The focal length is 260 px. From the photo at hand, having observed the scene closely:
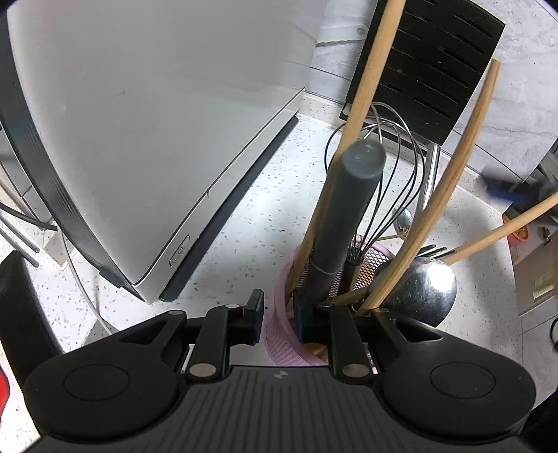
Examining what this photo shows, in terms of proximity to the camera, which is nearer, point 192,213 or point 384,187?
point 192,213

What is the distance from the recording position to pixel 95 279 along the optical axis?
0.670 feet

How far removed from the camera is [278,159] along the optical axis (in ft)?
1.108

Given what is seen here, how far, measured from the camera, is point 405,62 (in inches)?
9.92

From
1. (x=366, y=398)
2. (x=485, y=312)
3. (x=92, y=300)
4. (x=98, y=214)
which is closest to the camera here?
(x=366, y=398)

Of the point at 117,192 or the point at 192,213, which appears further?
the point at 192,213

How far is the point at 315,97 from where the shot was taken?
0.389 m

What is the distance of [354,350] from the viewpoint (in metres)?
0.068

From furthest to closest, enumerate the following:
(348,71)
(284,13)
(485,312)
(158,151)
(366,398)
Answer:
(348,71), (485,312), (284,13), (158,151), (366,398)

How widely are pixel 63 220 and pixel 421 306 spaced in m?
0.203

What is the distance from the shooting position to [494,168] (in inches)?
13.28

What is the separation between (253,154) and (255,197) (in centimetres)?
4.9

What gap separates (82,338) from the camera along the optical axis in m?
0.171

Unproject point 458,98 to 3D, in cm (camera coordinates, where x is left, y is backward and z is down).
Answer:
(-23.8, -25.2, -18.0)

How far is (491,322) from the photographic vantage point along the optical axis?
24.1 cm

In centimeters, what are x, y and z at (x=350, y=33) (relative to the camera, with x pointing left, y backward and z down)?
(-10.2, -28.8, -29.1)

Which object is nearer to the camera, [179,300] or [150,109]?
[150,109]

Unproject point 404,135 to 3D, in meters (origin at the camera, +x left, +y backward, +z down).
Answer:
(-0.189, -0.345, -0.149)

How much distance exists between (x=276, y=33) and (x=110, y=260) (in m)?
0.218

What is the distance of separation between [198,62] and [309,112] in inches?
12.92

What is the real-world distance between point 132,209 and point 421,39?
352 millimetres

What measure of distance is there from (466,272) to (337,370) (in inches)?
12.72

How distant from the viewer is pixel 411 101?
291mm
